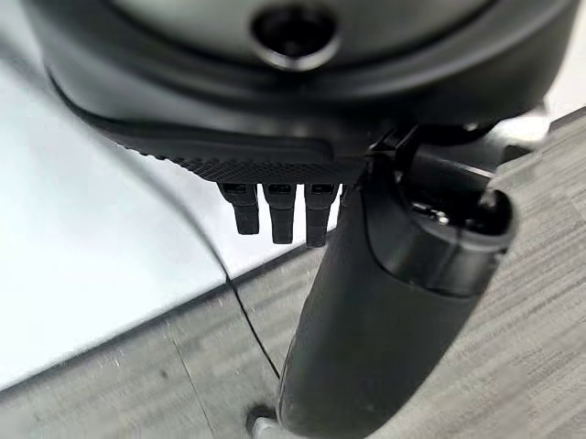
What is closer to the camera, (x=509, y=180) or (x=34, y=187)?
(x=34, y=187)

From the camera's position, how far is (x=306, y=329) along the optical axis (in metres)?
0.076

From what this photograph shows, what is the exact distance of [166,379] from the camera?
1.709ft

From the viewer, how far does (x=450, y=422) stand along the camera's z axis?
1.750 feet

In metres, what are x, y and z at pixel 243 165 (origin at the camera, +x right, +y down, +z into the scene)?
(-0.018, -0.019, 0.080)

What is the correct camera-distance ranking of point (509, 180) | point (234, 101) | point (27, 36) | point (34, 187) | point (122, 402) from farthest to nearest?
point (509, 180) > point (122, 402) > point (34, 187) > point (27, 36) > point (234, 101)

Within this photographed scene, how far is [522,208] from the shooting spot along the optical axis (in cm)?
62.1

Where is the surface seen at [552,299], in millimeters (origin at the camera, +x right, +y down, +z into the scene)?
(527, 148, 590)

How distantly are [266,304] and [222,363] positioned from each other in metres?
0.136

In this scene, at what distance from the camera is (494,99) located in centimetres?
4.9

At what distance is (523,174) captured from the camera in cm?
63.9

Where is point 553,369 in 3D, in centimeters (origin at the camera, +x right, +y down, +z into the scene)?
(50.9, 28.6, 56.4)

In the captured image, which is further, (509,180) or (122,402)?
(509,180)

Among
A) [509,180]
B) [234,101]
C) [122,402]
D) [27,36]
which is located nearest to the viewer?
[234,101]

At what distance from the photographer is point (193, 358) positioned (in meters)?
0.533

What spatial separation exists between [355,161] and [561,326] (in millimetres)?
764

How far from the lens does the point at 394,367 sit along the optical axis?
0.067 meters

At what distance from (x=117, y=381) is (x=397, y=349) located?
633 millimetres

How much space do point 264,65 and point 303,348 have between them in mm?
66

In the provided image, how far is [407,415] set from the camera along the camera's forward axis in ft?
1.739

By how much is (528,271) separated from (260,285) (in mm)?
575

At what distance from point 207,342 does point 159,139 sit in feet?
1.877

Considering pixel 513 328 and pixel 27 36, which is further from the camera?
pixel 513 328
